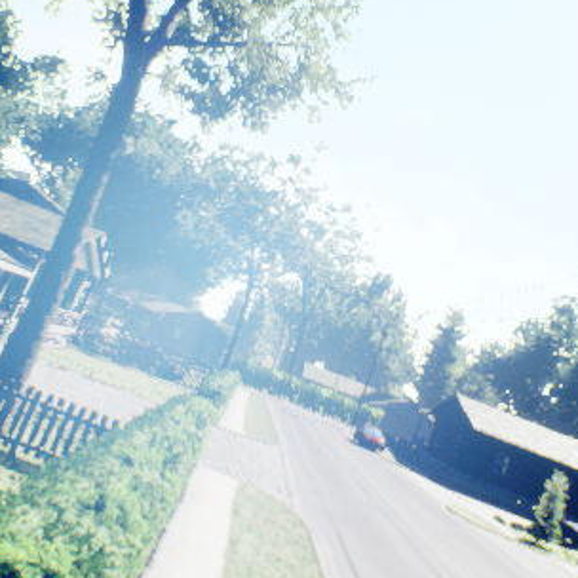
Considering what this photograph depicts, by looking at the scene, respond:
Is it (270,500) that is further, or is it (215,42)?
(270,500)

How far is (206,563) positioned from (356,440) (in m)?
46.2

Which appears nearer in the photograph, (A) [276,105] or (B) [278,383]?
(A) [276,105]

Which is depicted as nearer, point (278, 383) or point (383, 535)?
point (383, 535)

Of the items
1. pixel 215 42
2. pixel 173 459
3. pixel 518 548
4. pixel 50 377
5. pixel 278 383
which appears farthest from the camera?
pixel 278 383

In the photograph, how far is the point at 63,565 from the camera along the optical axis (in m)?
4.07

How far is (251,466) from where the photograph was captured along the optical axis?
68.7ft

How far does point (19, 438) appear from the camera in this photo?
40.8 feet

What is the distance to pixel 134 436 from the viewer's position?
9195 mm

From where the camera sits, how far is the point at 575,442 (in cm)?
5202

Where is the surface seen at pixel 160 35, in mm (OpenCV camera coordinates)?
(-3131, -6260, 14411)

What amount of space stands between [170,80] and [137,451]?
1446 centimetres

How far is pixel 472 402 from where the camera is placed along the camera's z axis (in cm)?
5182

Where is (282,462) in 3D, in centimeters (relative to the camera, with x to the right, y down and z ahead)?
(-23, 668, 2471)

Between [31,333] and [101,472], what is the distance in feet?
23.1

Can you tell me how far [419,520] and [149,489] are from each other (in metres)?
19.6

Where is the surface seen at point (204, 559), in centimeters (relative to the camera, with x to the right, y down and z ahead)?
(-137, 437, 1049)

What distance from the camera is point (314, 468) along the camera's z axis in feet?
87.6

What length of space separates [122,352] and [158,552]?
31011 mm

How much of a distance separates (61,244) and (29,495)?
28.9 ft

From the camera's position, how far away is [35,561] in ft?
14.1

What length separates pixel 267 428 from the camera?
34375 mm

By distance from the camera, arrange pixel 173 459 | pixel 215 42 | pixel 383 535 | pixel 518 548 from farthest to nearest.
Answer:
1. pixel 518 548
2. pixel 383 535
3. pixel 215 42
4. pixel 173 459
